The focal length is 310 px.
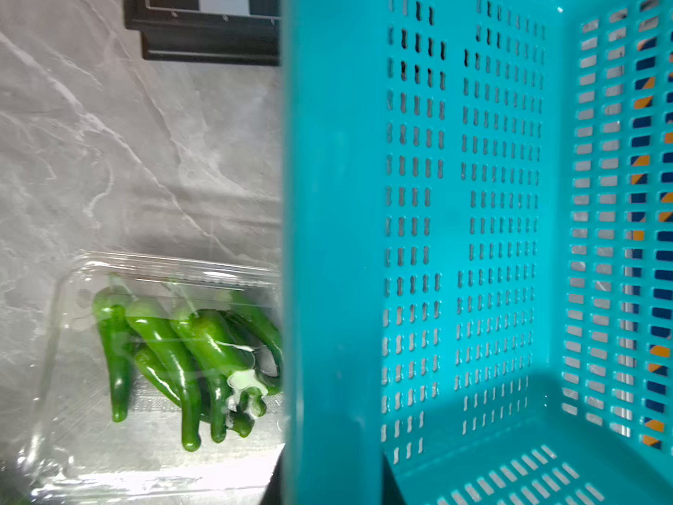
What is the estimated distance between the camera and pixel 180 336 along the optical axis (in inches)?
8.23

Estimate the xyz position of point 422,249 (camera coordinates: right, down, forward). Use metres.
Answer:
(0.052, -0.002, 0.190)

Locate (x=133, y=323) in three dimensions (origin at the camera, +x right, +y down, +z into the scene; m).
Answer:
(-0.134, 0.043, 0.207)

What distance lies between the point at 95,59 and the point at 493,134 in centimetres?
31.0

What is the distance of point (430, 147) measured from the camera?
187 millimetres

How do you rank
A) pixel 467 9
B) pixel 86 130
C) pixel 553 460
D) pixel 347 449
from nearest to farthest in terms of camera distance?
pixel 347 449
pixel 467 9
pixel 553 460
pixel 86 130

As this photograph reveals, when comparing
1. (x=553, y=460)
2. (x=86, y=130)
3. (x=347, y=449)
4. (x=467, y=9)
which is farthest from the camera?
(x=86, y=130)

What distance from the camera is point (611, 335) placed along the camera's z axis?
0.717 feet

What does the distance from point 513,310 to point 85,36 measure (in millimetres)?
386

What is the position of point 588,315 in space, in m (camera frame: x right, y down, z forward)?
(0.182, 0.042, 0.229)

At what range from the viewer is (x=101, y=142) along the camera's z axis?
245mm

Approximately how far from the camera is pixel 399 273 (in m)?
0.183

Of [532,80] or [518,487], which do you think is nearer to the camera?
[518,487]

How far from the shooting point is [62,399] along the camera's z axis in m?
0.237

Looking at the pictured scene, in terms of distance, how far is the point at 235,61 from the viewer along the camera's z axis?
268 millimetres

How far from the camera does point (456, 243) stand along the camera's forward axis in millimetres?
201

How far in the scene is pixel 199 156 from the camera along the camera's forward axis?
0.262 metres

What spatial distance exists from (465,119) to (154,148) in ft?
0.785

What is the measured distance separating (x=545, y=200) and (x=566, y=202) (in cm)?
1.6

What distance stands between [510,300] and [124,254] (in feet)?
0.972

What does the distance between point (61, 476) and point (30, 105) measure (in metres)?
0.264

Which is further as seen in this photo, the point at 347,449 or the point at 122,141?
the point at 122,141

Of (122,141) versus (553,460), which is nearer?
(553,460)
